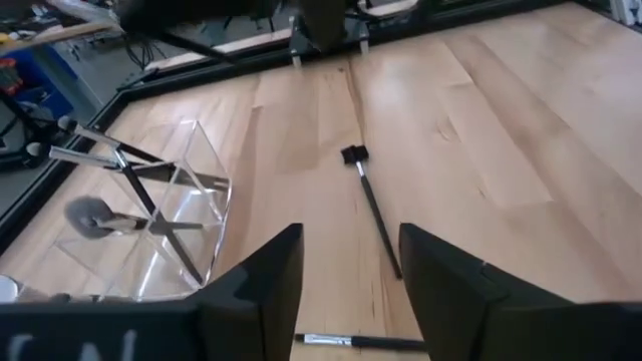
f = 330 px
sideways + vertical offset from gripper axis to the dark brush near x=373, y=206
0.031 m to the right; 0.054 m down
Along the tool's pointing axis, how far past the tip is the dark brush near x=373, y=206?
approximately 0.150 m
